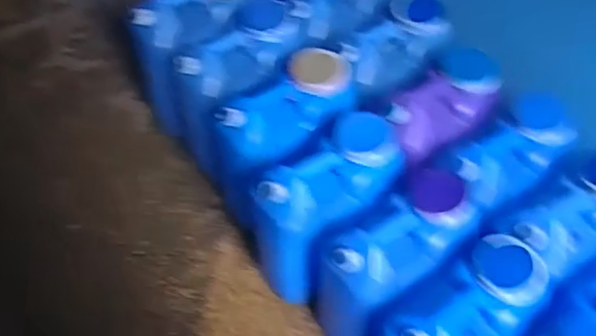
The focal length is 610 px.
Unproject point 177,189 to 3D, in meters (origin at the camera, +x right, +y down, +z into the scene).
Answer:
(-0.332, 0.062, 1.705)

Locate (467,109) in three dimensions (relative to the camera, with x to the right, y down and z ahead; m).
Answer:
(0.399, -0.137, 1.421)

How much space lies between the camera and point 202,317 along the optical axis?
1.437 meters

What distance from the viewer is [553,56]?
4.538ft

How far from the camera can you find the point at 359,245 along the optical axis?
114.1cm

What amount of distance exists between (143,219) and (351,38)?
2.361 feet

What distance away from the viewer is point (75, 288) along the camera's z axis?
1.492 metres

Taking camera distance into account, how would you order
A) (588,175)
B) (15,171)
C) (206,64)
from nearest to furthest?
1. (588,175)
2. (206,64)
3. (15,171)

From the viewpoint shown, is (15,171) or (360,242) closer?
(360,242)

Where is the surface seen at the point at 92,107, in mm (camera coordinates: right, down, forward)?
(-589, -172, 1788)

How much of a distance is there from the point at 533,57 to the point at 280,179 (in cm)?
68.8

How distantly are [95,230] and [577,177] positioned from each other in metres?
1.166

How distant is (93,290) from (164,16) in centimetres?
69.5

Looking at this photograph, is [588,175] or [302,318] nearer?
[588,175]

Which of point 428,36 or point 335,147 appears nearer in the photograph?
point 335,147

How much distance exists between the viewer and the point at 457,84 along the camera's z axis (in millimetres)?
1457

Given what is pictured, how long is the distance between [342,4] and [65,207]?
89.1 cm

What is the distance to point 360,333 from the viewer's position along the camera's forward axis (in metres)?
1.266

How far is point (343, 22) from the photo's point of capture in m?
1.545

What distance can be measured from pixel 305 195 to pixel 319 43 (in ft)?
1.645

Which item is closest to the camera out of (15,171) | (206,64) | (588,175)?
(588,175)

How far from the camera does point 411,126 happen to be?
135.0 cm

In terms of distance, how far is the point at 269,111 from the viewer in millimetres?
1375
